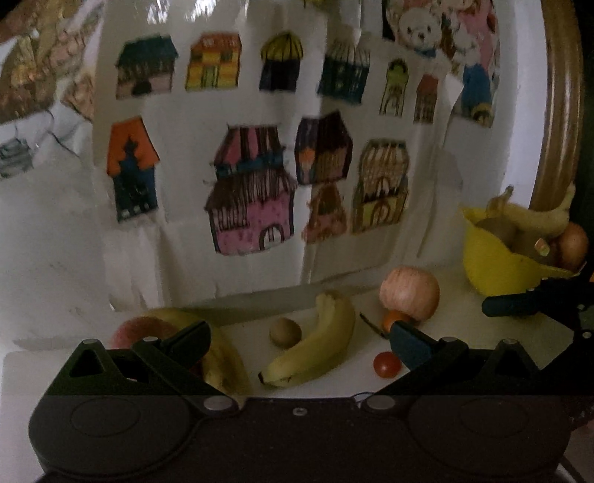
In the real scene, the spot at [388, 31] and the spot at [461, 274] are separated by 0.354m, point to point.
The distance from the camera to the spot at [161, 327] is 0.194m.
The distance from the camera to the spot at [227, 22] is 0.150m.
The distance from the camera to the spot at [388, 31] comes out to 0.202m.
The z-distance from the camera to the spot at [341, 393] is 0.211m.
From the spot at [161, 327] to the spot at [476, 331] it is 0.333m.
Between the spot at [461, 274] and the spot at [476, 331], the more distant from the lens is the spot at [461, 274].
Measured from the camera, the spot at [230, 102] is 0.186m away.
